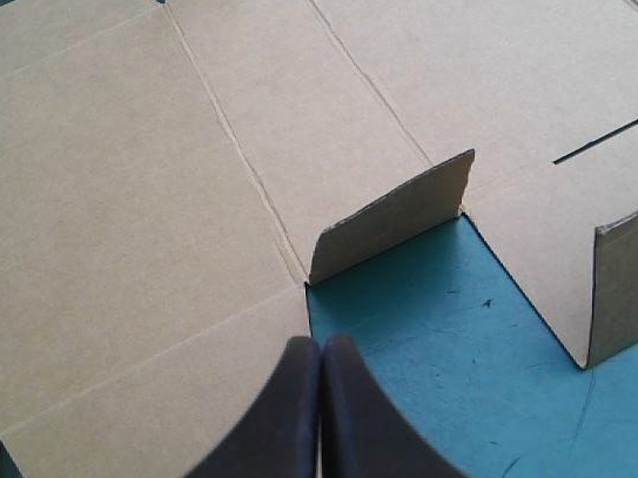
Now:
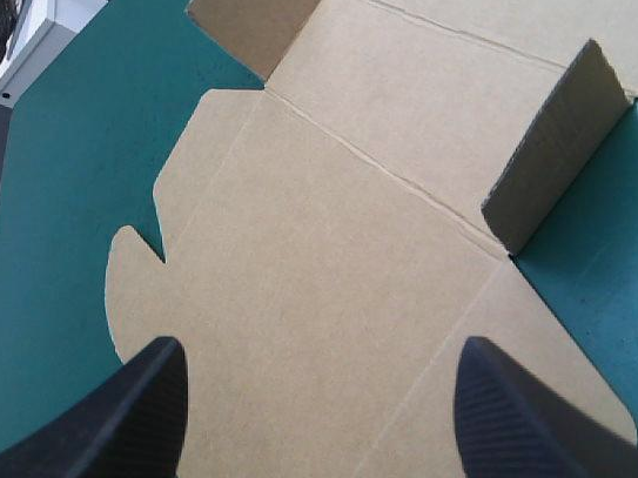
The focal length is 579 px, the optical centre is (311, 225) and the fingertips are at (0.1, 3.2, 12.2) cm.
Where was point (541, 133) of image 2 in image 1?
[396, 199]
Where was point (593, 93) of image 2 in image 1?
[446, 191]
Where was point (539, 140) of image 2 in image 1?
[392, 204]
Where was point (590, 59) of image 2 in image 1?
[462, 163]
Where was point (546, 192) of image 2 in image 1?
[366, 247]
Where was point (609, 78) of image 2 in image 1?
[461, 186]
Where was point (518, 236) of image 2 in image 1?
[323, 271]
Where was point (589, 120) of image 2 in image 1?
[428, 209]
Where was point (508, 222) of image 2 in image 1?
[327, 256]
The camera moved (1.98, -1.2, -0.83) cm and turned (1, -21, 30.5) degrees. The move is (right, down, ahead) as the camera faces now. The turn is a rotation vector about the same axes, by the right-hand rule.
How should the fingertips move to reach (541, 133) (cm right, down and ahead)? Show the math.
In image 1: (396, 199)
Lens distortion: small
Without the rotation = (396, 199) rotated by (-1, 21, -30.5) degrees = (598, 101)
Parallax in x = 598 − 541 = 57 px
Pixels from centre = 598 − 311 = 287 px
Depth = (focal length × move right − pixels from centre × move ahead) / parallax = (579 × 1.98 − 287 × (-0.83)) / 57 = (1146.42 − (-238.21)) / 57 = 1384.63 / 57 = 24.3 cm
Right of the camera = (x − centre x) × depth / focal length = (541 − 311) × 24.3 / 579 = 9.7 cm
Down from the camera = (y − centre y) × depth / focal length = (133 − 225) × 24.3 / 579 = -3.9 cm
From the fingertips = (right, down, depth) − fingertips = (9.7, -3.9, 24.3) − (0.1, 3.2, 12.2) = (9.6, -7.1, 12.1) cm
If I closed now, would that point be between the fingertips? no
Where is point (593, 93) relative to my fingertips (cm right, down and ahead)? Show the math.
In image 1: (446, 191)
Lens distortion: small
Without the rotation = (446, 191) rotated by (-1, 21, -30.5) degrees = (649, 61)
Parallax in x = 649 − 593 = 56 px
Pixels from centre = 649 − 311 = 338 px
Depth = (focal length × move right − pixels from centre × move ahead) / parallax = (579 × 1.98 − 338 × (-0.83)) / 56 = (1146.42 − (-280.54)) / 56 = 1426.96 / 56 = 25.5 cm
Right of the camera = (x − centre x) × depth / focal length = (593 − 311) × 25.5 / 579 = 12.4 cm
Down from the camera = (y − centre y) × depth / focal length = (93 − 225) × 25.5 / 579 = -5.8 cm
From the fingertips = (right, down, depth) − fingertips = (12.4, -5.8, 25.5) − (0.1, 3.2, 12.2) = (12.3, -9.0, 13.3) cm
If I closed now, would that point be between the fingertips? no
